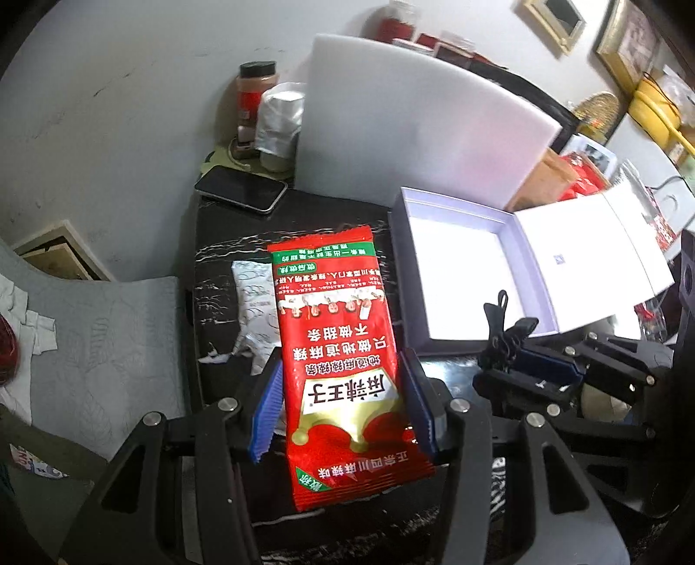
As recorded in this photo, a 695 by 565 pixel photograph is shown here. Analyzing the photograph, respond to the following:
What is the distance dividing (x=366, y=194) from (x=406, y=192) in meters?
0.068

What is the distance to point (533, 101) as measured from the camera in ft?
1.133

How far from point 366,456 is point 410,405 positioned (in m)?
0.028

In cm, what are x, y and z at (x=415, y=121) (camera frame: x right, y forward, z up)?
(9.8, 32.3, 23.5)

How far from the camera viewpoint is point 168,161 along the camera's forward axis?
456 millimetres

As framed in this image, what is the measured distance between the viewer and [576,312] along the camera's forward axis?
34.9 centimetres

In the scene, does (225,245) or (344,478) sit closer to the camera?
(344,478)

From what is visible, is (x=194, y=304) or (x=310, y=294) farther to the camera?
(x=194, y=304)

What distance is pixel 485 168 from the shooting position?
37.9cm

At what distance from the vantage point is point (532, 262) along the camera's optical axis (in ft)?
1.267

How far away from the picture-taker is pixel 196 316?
0.303 metres

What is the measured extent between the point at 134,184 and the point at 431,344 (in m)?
0.711

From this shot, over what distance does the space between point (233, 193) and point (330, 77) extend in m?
0.242

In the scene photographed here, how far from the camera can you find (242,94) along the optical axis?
14.24 inches

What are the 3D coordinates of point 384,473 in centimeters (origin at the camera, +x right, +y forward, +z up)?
(1.5, 8.7, -7.4)

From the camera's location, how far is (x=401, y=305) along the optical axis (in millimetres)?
362

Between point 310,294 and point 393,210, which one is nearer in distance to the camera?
point 310,294

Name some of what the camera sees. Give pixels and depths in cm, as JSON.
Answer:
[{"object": "open white gift box", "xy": [460, 270], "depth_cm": 42.0}, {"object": "black marble table", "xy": [226, 270], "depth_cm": 34.2}, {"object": "phone", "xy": [241, 194], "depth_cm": 40.2}, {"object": "red snack packet", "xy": [336, 343], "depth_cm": 11.2}, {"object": "white foam board", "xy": [413, 126], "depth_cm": 33.0}]
